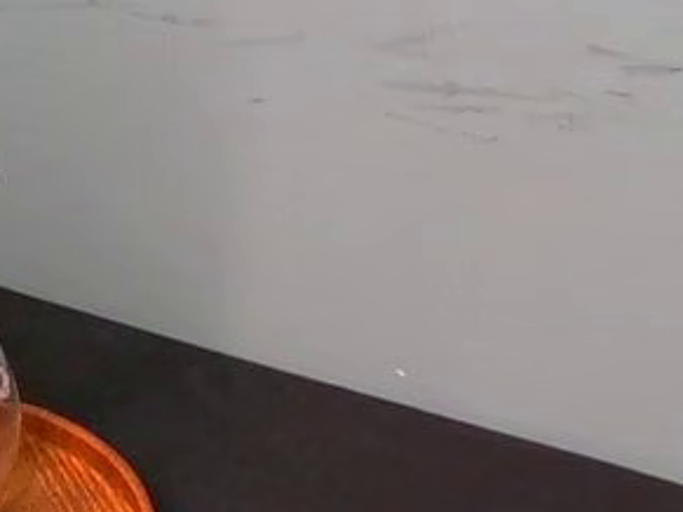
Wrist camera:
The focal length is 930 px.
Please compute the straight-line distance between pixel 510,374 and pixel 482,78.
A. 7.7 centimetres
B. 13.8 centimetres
B

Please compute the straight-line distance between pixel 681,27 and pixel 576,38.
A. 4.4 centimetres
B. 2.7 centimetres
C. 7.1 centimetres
A

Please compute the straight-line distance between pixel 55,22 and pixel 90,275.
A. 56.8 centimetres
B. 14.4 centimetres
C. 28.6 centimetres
B

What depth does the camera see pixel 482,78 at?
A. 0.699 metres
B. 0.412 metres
B

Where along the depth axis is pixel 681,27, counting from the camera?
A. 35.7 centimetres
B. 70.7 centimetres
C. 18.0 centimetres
A

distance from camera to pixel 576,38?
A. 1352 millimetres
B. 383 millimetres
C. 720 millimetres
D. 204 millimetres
B

